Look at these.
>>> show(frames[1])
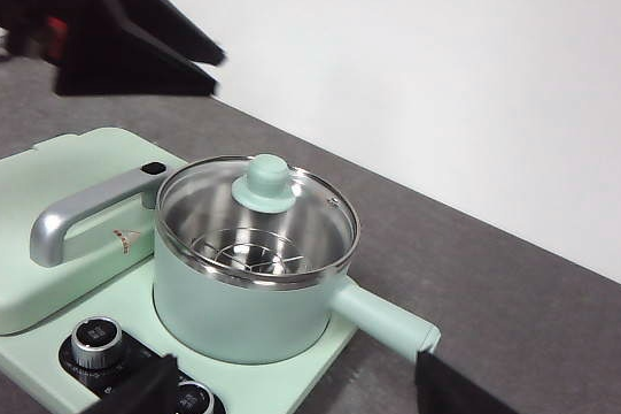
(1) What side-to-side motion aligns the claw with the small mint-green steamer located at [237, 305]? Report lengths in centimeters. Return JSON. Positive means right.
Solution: {"right_cm": -4.1}
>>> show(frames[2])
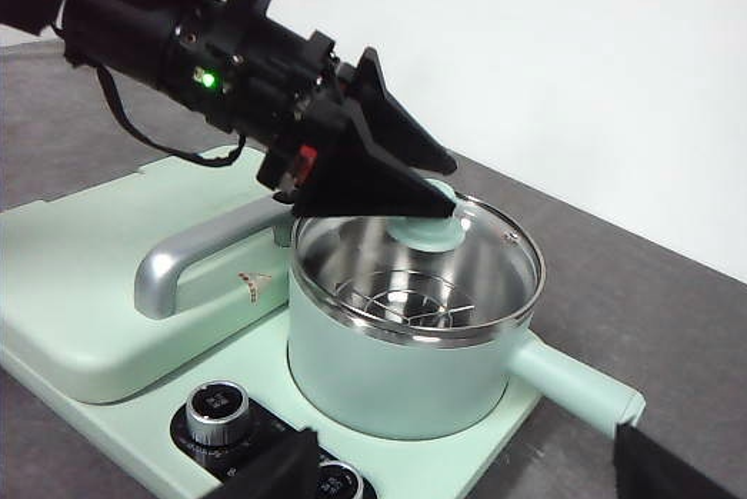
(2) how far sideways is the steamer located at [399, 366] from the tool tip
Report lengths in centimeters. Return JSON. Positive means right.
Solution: {"right_cm": -3.7}
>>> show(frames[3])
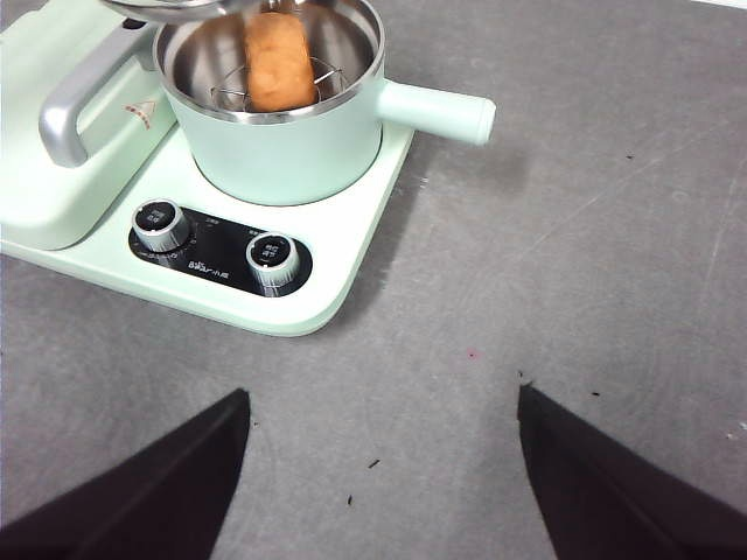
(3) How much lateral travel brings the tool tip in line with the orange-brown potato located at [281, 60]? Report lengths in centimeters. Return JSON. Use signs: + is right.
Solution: {"right_cm": -6.8}
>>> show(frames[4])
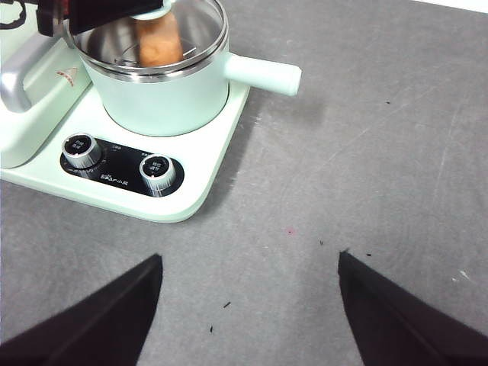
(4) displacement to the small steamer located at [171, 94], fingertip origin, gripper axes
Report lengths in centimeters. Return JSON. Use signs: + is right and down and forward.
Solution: {"right_cm": -7.8, "down_cm": -2.9, "forward_cm": 24.5}
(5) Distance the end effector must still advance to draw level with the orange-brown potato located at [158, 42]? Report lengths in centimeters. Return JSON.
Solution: {"answer_cm": 27.4}
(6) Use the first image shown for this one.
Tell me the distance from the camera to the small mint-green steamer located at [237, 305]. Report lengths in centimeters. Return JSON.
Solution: {"answer_cm": 35.5}
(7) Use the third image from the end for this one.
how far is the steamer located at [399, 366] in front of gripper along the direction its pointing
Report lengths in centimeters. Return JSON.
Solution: {"answer_cm": 21.2}
